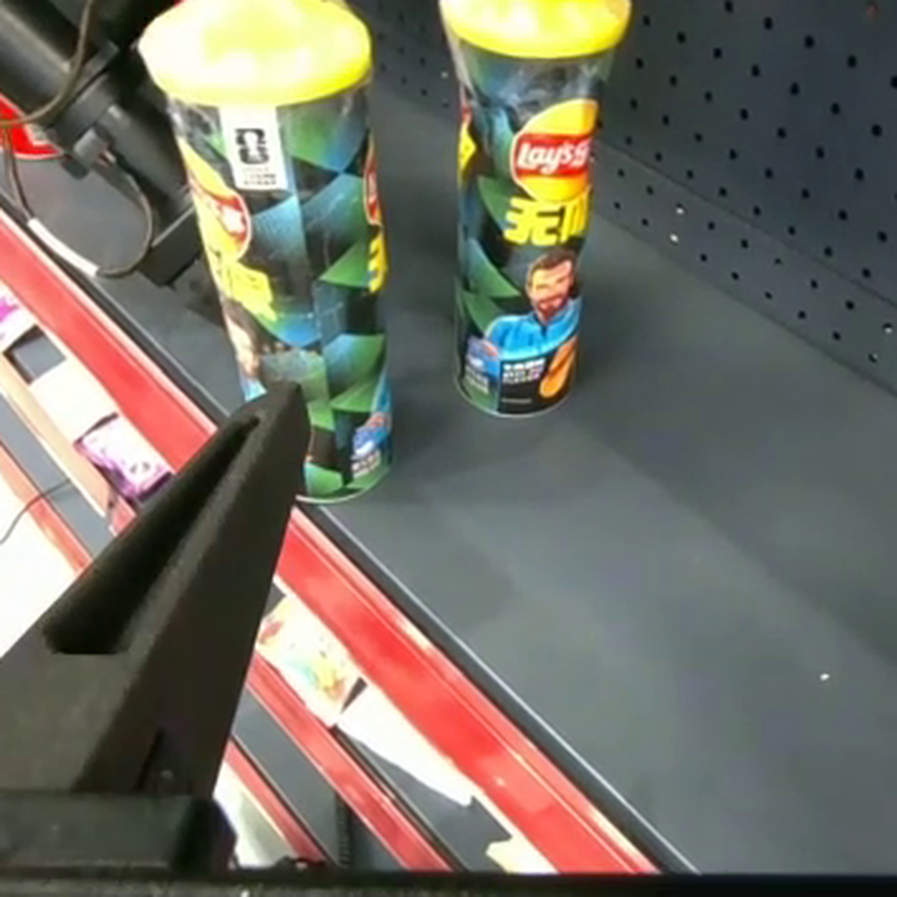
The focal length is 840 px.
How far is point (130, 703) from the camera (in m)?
0.076
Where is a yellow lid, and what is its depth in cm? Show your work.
Pixel: (269, 49)
Edge pixels: (140, 48), (370, 48)
Apparent span = 370 - 140 = 230 px
Actual span: about 6.7 cm
Distance = focal length * actual span / apparent span = 840 * 6.7 / 230 = 24.5 cm
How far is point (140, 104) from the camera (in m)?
0.414
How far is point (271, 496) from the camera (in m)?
0.112
